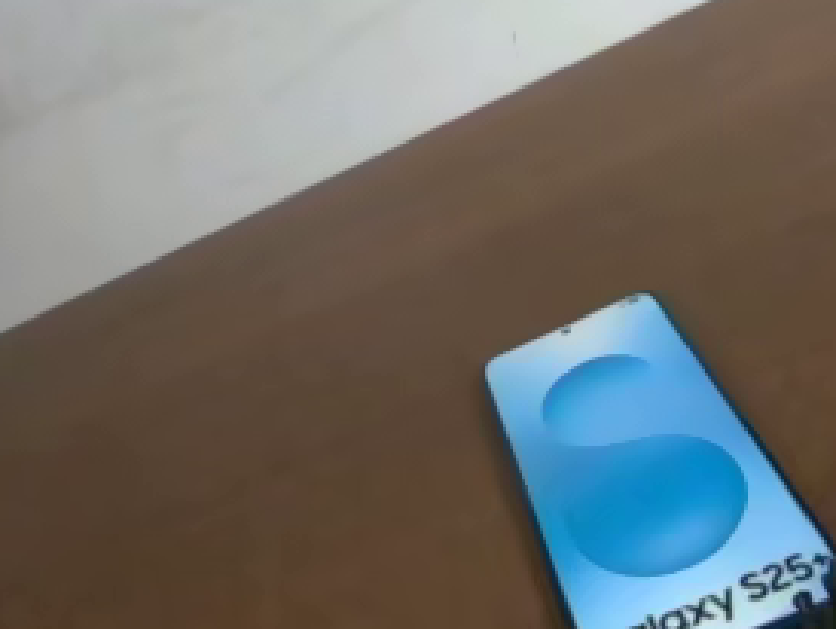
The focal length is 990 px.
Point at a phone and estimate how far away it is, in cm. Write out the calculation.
Pixel: (691, 548)
Endpoints: (542, 532), (761, 447)
Apparent size = √((761 - 542)² + (532 - 447)²) = 235 px
Actual size ≈ 7.4 cm
Distance = focal length × actual size / apparent size = 990 × 7.4 / 235 = 31.2 cm
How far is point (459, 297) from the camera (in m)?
0.464
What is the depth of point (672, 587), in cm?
28.4
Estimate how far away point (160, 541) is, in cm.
40.6
